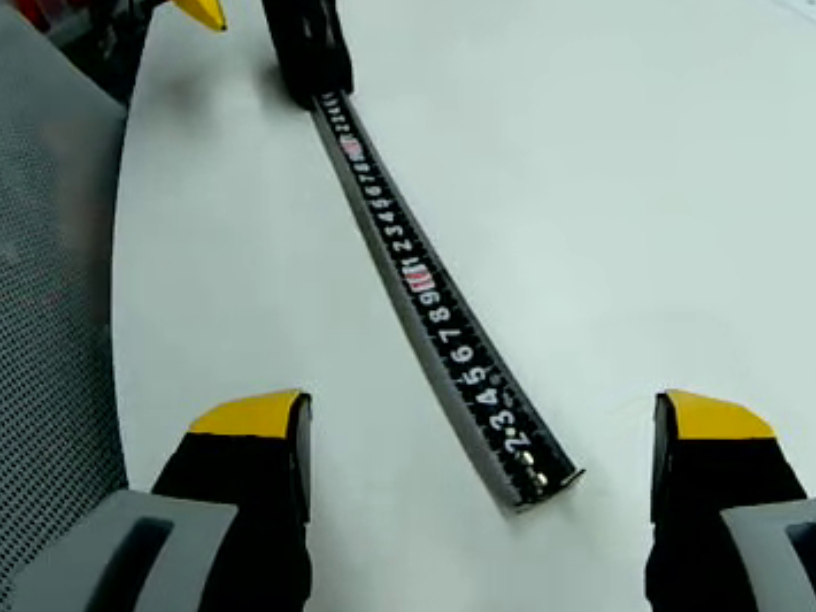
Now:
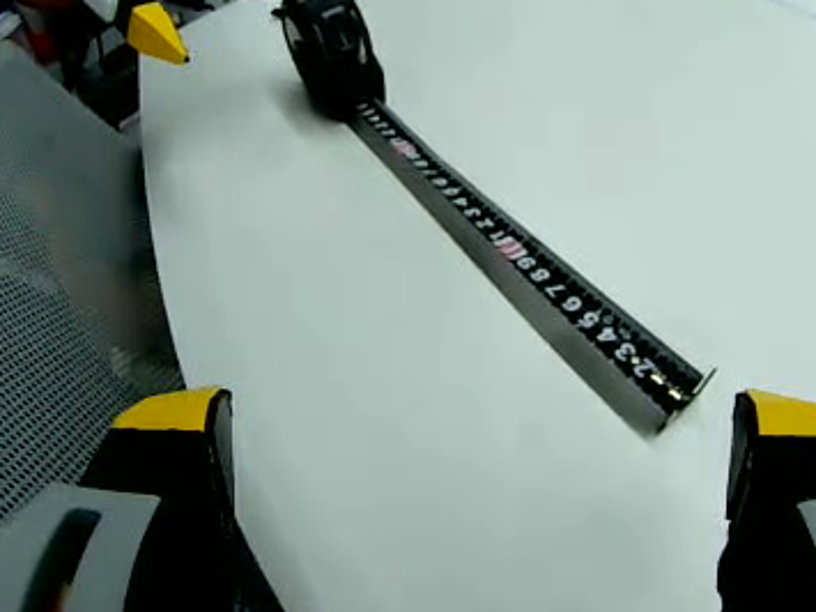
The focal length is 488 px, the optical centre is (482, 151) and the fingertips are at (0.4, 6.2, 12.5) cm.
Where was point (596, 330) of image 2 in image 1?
[478, 388]
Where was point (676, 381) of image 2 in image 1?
[546, 465]
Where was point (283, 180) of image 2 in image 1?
[239, 167]
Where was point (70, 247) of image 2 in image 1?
[43, 215]
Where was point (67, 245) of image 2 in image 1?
[41, 212]
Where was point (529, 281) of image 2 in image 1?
[424, 321]
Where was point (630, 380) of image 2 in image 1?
[495, 454]
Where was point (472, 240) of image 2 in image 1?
[385, 262]
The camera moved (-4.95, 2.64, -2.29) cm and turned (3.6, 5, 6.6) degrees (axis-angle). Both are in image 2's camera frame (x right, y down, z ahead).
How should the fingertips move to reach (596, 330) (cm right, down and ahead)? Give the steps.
In image 1: (478, 388)
Lens distortion: noticeable, but triangulation still works here
Corrected for the turn = (478, 388) rotated by (-3.6, -5, -6.6) degrees = (465, 429)
Parallax in x = 465 - 596 = -131 px
Pixels from centre = 465 - 482 = -17 px
Depth = (focal length * move right - pixels from centre * move ahead) / parallax = (488 * (-4.95) - (-17) * (-2.29)) / (-131) = (-2415.6 - 38.93) / (-131) = -2454.53 / (-131) = 18.7 cm
Right of the camera: about 4.7 cm
Down from the camera: about 7.3 cm
Offset = (right, down, depth) - fingertips = (4.7, 7.3, 18.7) - (0.4, 6.2, 12.5) = (4.3, 1.1, 6.2) cm
Between the fingers? no
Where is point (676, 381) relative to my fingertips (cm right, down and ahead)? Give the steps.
In image 1: (546, 465)
Lens distortion: too large to triangulate
Estimated depth: about 15.3 cm
Right of the camera: about 7.0 cm
Down from the camera: about 8.3 cm
Offset = (right, down, depth) - fingertips = (7.0, 8.3, 15.3) - (0.4, 6.2, 12.5) = (6.6, 2.1, 2.8) cm
Between the fingers? no
